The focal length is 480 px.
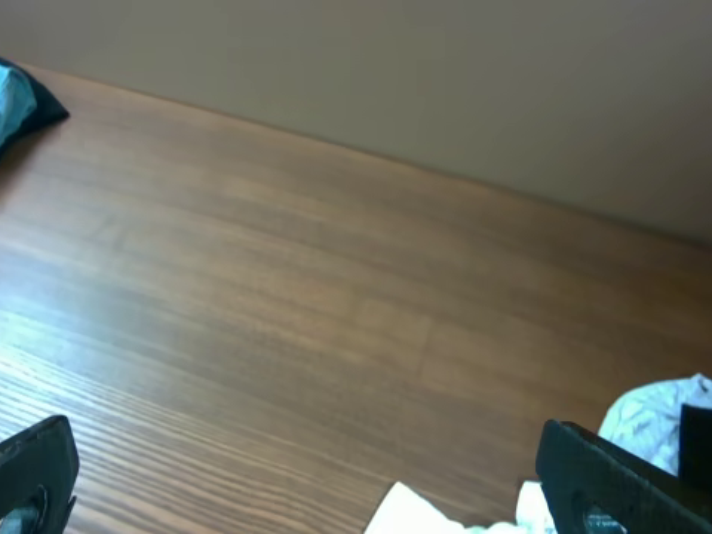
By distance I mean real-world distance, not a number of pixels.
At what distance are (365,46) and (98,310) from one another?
507mm

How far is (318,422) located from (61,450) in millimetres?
482

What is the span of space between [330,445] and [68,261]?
1.378 feet

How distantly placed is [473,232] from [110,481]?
58.5 cm

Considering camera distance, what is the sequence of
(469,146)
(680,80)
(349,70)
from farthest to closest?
(469,146) > (349,70) > (680,80)

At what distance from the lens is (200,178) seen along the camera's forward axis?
0.74m

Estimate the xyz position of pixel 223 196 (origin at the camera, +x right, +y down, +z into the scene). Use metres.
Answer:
(-0.204, -0.108, 0.725)

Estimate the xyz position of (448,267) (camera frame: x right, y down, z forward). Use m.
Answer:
(0.132, 0.001, 0.706)

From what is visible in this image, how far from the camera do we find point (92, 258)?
625mm

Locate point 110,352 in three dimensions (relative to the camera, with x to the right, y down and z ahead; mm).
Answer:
(-293, 102, 552)

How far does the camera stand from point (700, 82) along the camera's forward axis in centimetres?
61.8

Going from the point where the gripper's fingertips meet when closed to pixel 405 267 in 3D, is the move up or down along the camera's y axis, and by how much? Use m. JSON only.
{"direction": "up", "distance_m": 0.034}

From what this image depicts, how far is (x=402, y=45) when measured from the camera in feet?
2.18

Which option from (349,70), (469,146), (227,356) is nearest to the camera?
(227,356)

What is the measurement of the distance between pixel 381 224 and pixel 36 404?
1.658ft

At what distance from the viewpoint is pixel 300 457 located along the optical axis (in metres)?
0.52

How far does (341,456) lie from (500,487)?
17.6cm

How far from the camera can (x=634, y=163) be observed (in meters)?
0.73

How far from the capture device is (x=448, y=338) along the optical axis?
636mm

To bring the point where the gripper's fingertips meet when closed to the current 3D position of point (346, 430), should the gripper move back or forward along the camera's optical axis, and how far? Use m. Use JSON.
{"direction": "forward", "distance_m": 0.449}

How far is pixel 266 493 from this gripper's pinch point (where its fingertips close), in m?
0.45

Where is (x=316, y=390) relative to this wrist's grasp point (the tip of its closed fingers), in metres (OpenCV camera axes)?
(-0.039, 0.111, 0.471)

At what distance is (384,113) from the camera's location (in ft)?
2.50

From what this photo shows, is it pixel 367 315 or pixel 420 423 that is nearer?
pixel 420 423

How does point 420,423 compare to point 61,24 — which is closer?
point 420,423

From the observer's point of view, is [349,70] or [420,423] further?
[349,70]

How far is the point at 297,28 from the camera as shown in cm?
68.0
